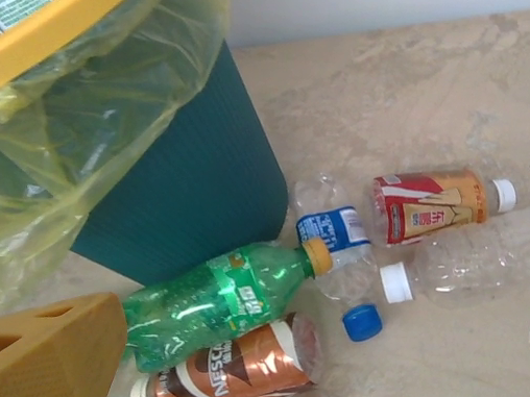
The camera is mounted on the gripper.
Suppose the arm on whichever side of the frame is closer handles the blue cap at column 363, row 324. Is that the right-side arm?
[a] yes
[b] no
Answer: [a]
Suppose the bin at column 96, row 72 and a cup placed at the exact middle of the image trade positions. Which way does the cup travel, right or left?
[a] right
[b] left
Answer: [b]
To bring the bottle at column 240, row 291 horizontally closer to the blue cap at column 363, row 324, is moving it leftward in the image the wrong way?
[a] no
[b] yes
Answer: [b]
